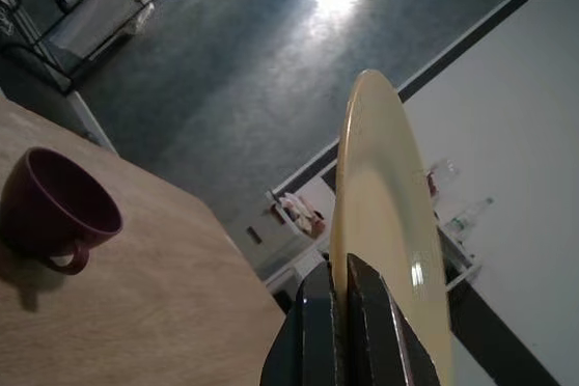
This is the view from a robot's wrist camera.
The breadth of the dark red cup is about 8 centimeters.
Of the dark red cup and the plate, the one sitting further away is the dark red cup.
